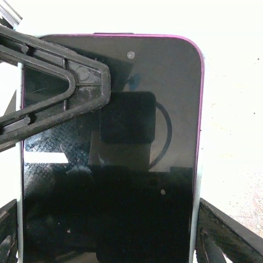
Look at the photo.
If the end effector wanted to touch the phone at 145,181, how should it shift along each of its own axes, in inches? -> Right: 0.6 inches / up: 0.6 inches / forward: 0.0 inches
